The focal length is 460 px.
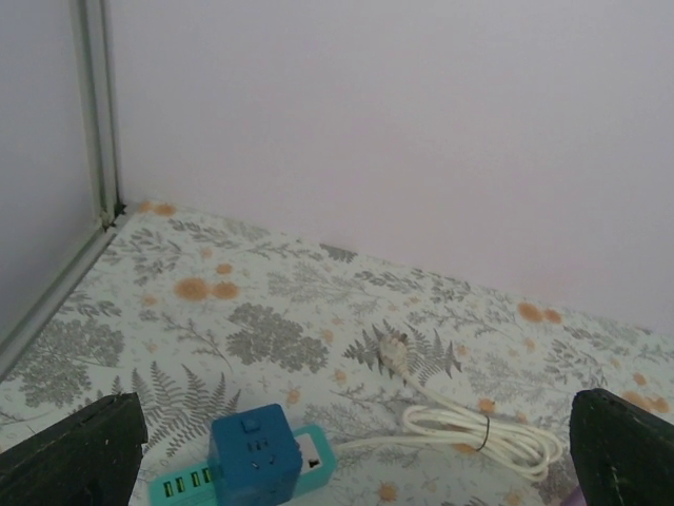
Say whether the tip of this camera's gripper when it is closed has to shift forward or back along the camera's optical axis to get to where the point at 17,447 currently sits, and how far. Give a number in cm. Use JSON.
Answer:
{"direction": "back", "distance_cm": 2.5}

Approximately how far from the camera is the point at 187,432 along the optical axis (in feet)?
1.44

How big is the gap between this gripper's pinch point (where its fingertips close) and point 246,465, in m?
0.28

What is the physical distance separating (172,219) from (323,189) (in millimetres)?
221

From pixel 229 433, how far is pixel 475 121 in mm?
432

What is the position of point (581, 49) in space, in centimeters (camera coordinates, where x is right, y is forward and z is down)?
(26.1, 47.7, -21.7)

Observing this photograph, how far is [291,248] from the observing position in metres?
0.67

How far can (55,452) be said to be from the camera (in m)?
0.07

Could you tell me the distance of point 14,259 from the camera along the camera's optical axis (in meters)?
0.49

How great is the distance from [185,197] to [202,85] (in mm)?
177

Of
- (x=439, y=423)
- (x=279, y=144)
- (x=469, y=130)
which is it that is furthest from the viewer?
(x=279, y=144)

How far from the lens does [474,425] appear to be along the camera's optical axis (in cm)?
48.0

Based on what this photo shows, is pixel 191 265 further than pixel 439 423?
Yes

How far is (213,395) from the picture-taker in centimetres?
47.2

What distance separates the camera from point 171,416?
446 mm

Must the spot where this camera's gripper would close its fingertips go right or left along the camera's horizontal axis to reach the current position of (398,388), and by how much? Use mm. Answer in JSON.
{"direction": "right", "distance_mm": 69}

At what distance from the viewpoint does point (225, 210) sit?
677 millimetres

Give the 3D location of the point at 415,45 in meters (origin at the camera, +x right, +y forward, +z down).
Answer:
(0.086, 0.496, -0.227)

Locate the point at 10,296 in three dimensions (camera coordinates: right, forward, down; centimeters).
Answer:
(-35.8, 50.1, 4.8)

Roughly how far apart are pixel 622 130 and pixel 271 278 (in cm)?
47.1

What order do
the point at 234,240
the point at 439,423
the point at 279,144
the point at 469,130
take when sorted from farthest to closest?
the point at 234,240
the point at 279,144
the point at 469,130
the point at 439,423

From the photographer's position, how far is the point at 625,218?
1.981 ft

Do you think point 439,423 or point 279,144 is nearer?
point 439,423

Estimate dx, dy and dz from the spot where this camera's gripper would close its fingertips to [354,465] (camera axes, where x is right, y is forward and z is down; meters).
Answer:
(0.014, 0.359, 0.178)

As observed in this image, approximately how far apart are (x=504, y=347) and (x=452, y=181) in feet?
0.79

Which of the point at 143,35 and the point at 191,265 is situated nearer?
the point at 143,35

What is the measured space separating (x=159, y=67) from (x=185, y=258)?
0.24m
